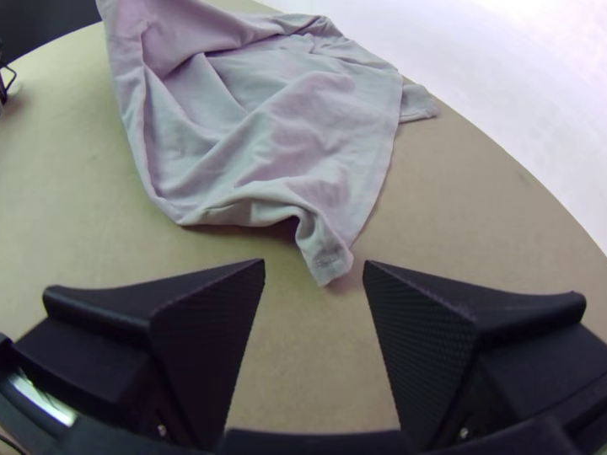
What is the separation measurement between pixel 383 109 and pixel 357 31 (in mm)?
267

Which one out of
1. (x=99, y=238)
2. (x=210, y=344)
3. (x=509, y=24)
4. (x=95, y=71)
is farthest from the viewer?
(x=95, y=71)

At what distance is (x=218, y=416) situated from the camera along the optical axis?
7.2 cm

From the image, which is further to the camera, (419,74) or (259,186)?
(419,74)

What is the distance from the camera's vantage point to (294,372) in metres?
0.179

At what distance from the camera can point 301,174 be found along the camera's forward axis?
10.72 inches

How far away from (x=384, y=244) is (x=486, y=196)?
0.176 metres

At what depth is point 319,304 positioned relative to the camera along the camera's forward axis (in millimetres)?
208

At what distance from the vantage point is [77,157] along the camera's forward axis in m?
0.236

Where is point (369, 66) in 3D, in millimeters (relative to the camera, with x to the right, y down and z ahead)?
(112, -270, 426)

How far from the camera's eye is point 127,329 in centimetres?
4.1

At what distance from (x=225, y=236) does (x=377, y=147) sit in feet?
0.647

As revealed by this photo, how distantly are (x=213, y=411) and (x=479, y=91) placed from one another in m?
0.532

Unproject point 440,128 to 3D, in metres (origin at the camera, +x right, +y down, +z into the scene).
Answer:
(0.202, -0.142, 0.374)

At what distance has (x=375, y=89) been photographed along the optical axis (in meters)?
0.377

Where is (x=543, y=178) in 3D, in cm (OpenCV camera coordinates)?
(41.3, -7.1, 36.8)

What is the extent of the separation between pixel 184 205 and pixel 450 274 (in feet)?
0.797

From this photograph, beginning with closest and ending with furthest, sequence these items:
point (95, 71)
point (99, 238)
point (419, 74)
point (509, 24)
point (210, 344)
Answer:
point (210, 344)
point (99, 238)
point (509, 24)
point (95, 71)
point (419, 74)

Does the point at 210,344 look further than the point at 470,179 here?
No

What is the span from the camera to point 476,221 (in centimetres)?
28.2

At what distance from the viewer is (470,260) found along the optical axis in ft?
0.824

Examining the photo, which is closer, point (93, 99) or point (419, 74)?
point (93, 99)

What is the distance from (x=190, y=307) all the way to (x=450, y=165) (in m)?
0.355
